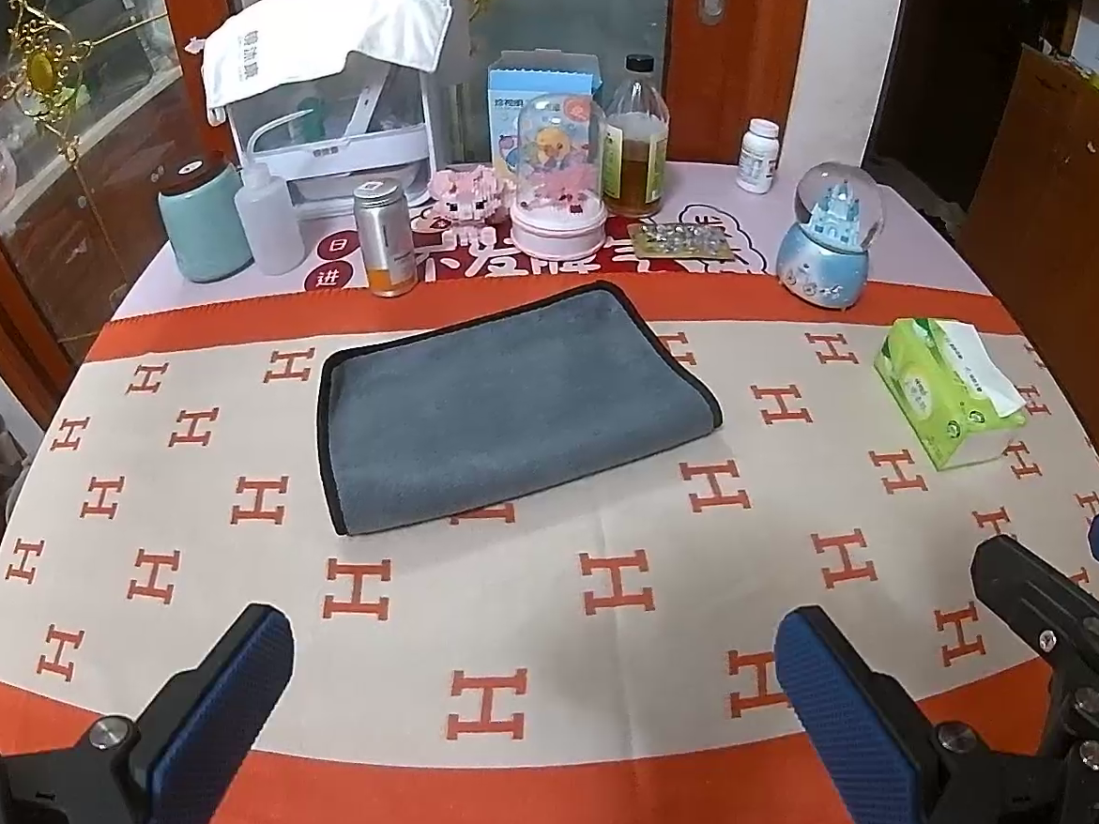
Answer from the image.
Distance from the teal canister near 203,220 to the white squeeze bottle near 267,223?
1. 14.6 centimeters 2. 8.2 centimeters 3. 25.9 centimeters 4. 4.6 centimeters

2. 8.2 centimeters

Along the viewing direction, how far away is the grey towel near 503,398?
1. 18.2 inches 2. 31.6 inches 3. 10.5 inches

1. 18.2 inches

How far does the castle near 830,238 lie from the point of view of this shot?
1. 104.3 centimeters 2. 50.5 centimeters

2. 50.5 centimeters

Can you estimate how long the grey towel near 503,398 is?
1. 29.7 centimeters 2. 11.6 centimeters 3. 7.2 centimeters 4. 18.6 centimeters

1. 29.7 centimeters

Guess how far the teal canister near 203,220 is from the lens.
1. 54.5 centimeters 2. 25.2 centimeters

1. 54.5 centimeters

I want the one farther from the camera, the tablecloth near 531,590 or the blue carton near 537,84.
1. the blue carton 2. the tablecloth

1. the blue carton

